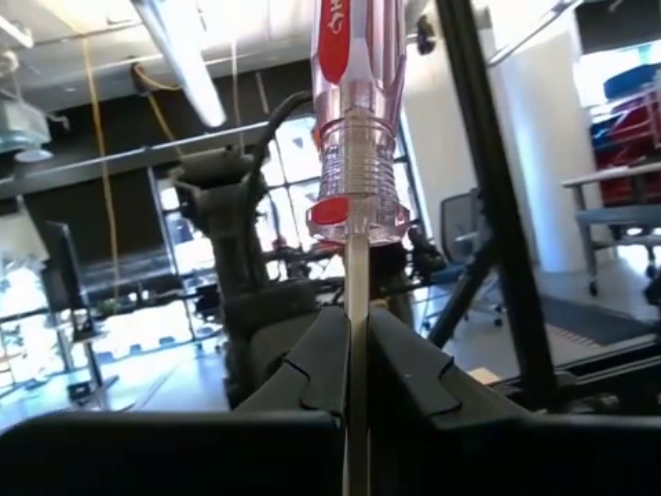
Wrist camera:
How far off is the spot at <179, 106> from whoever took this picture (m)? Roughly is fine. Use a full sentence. As far as I can tell, the spot at <179, 106> is 4.6 metres from the camera.
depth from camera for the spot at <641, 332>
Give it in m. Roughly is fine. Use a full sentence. The spot at <641, 332> is at a depth of 2.8 metres.
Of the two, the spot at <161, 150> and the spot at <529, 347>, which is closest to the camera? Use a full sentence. Looking at the spot at <161, 150> and the spot at <529, 347>, what sits nearer the lens is the spot at <529, 347>.
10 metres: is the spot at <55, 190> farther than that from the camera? No.
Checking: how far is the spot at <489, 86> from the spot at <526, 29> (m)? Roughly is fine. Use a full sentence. In the real scene, the spot at <489, 86> and the spot at <526, 29> are separated by 4.5 metres, point to point.
